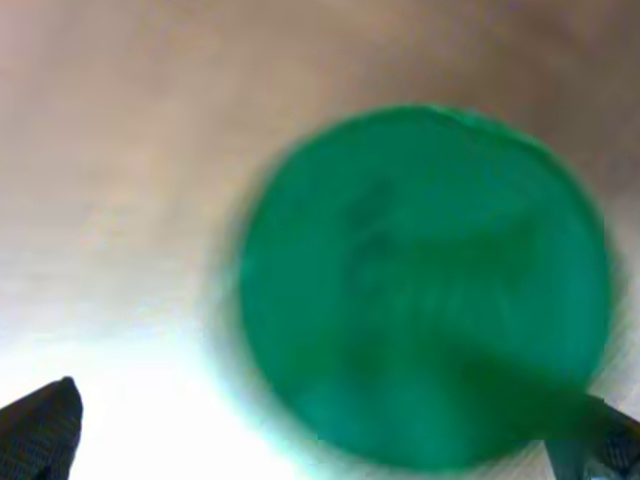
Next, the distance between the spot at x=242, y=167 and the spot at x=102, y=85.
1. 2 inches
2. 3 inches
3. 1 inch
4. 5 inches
2.
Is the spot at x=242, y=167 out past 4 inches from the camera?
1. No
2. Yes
2.
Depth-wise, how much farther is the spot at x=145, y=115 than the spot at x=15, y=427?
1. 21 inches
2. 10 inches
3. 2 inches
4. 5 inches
4.
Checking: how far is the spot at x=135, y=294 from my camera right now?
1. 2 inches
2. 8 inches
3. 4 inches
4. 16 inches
2.
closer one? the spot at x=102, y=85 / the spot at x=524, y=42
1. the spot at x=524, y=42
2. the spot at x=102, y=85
1.
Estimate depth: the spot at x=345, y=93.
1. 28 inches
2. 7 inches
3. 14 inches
2.
